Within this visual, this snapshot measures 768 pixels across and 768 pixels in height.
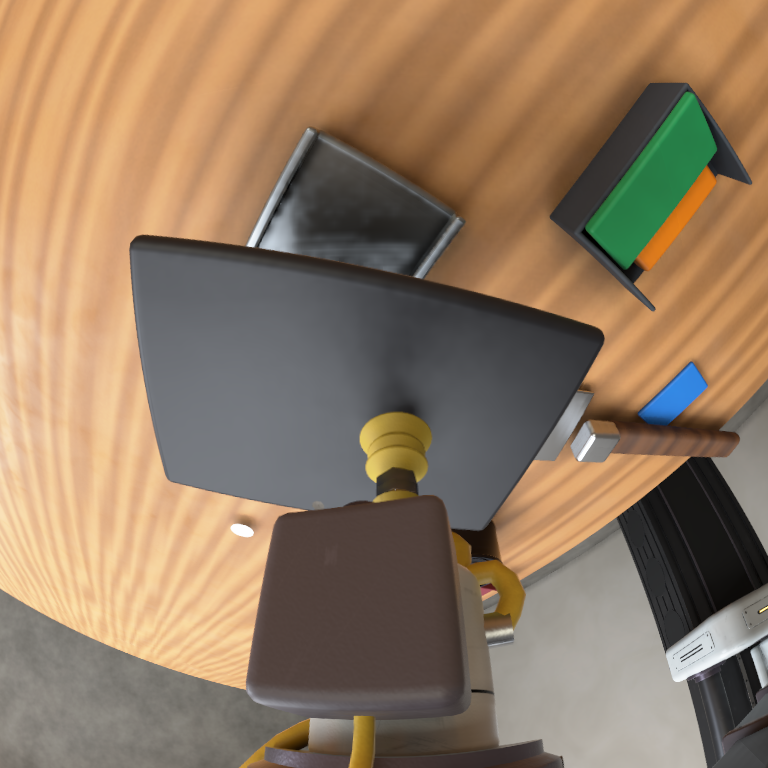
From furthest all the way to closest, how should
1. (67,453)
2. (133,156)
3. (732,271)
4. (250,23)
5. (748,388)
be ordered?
(67,453), (748,388), (732,271), (133,156), (250,23)

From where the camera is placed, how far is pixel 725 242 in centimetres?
17.5

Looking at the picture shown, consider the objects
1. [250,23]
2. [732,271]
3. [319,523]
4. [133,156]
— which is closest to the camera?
[319,523]

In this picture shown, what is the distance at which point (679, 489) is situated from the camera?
2.762ft

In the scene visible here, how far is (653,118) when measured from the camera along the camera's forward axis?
4.69 inches

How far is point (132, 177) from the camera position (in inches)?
6.27

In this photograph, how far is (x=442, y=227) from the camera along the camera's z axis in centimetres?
17.7

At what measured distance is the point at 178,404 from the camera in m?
0.13

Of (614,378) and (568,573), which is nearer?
(614,378)

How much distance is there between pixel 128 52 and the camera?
117 millimetres

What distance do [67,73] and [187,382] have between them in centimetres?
19.8

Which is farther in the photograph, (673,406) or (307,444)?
(673,406)

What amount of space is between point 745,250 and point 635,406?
0.14 meters

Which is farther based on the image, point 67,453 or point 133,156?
point 67,453

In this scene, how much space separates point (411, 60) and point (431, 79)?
0.042 feet

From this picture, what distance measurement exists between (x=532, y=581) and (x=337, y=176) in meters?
2.59

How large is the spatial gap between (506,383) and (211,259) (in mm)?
95

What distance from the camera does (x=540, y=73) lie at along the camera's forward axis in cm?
13.4

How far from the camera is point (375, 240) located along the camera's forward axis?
0.595ft

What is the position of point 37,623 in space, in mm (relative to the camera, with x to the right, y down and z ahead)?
(-2391, 1653, 1599)

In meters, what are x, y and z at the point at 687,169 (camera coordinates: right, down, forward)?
(0.144, -0.102, 0.129)

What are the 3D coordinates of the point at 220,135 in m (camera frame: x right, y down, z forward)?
(-0.079, -0.119, 0.152)

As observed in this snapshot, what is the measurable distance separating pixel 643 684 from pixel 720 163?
7.089 feet
